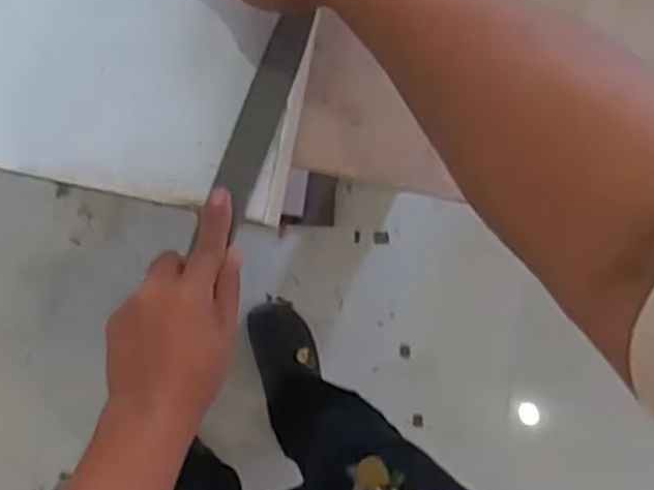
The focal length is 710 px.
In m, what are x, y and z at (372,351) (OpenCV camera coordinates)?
(0.065, 0.183, 1.300)

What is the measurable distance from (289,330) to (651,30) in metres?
0.79

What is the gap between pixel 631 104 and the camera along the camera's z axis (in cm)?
25.4

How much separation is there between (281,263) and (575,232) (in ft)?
3.32

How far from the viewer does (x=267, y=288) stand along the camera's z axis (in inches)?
49.78

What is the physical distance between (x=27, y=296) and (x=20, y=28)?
806 mm

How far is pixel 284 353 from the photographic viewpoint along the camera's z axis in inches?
47.79

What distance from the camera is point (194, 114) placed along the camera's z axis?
48.7cm

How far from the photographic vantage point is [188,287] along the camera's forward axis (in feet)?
1.42

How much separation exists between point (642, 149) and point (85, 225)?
3.551ft

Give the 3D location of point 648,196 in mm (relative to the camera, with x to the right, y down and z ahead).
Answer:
(98, -17, 248)

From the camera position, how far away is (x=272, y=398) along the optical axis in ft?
3.95

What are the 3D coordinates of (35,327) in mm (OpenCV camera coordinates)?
(-509, 144, 1170)

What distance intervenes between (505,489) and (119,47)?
104.4 cm

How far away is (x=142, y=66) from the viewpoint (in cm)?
48.4

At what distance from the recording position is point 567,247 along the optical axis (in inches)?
10.86

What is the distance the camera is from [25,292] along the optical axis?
3.825 feet
